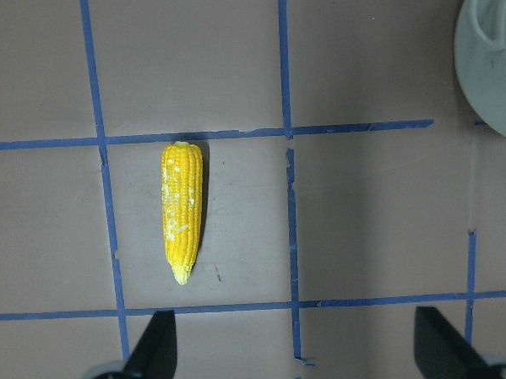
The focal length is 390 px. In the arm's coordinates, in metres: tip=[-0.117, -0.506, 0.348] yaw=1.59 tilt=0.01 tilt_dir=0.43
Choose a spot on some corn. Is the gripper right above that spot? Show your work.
Corn: at (181, 157)
Where the gripper would land: (272, 189)
Gap right in the image: about -0.106 m
Gap up in the image: about 0.047 m
Image right, in the arm's axes = (cos(yaw), sin(yaw)) = (cos(1.59), sin(1.59)) = (-0.019, 1.000)
Image up, in the arm's axes = (-sin(yaw), cos(yaw)) = (-1.000, -0.019)
Move = gap right * image right + gap up * image up = -0.106 * (-0.019, 1.000) + 0.047 * (-1.000, -0.019) = (-0.045, -0.107) m
Target = tip + move = (-0.117, -0.506) + (-0.045, -0.107) = (-0.162, -0.613) m
Length of the move = sqrt((-0.045)^2 + (-0.107)^2) = 0.116 m
Lined up (within 0.02 m)? 0.116 >= 0.02, so no
